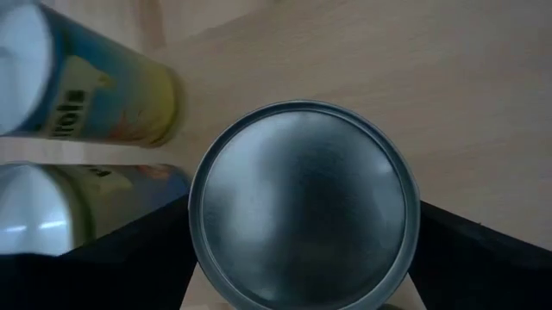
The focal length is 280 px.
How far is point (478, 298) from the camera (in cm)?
6.6
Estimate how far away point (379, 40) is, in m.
0.173
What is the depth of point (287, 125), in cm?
8.6
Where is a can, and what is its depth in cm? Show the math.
Location: (304, 205)
Edges: (189, 205), (419, 205)
Span in pixels = 419 - 189 = 230 px
Physical span ≈ 6.7 cm
Distance from the camera = focal length * physical span / span in pixels = 280 * 6.7 / 230 = 8.2 cm
